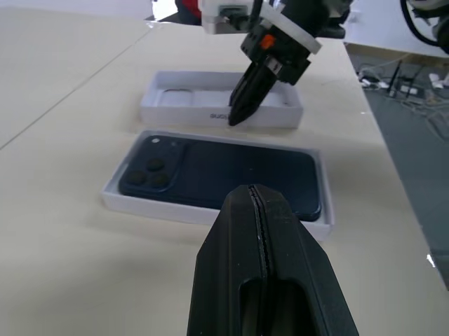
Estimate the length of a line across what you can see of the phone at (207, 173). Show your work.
Real size ≈ 15.7 cm
Edge pixels: (129, 163), (318, 188)
Size in the image = √((318 - 129)² + (188 - 163)²) = 191 px
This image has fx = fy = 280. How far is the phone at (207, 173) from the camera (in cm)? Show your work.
Distance from the camera = focal length × real size / size in the image = 280 × 15.7 / 191 = 23.0 cm
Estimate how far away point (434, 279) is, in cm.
19.4
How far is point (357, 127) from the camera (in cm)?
33.4
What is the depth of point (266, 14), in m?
0.24
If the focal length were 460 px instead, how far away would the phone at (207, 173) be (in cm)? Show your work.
Distance from the camera = focal length × real size / size in the image = 460 × 15.7 / 191 = 37.8 cm
